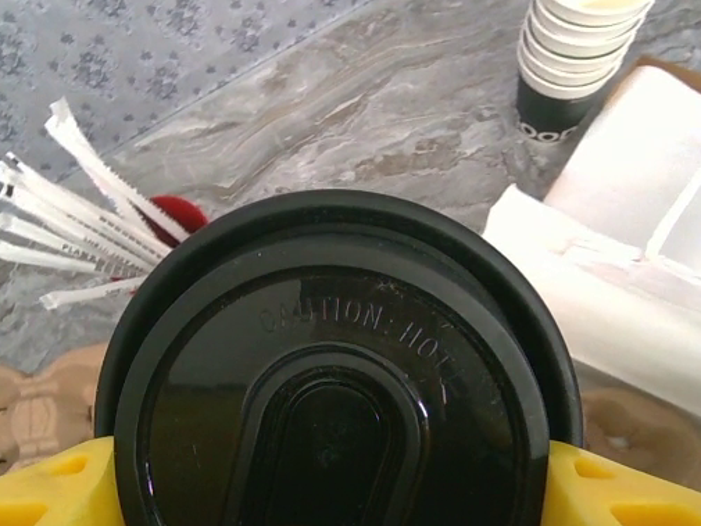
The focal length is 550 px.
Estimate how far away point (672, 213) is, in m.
0.246
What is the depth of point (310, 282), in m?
0.085
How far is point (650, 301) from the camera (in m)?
0.312
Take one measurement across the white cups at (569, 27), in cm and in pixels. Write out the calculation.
Real size: about 9.1 cm
Edge pixels: (528, 5), (623, 57)
Size in the image = sqrt((623 - 528)^2 + (57 - 5)^2) = 108 px
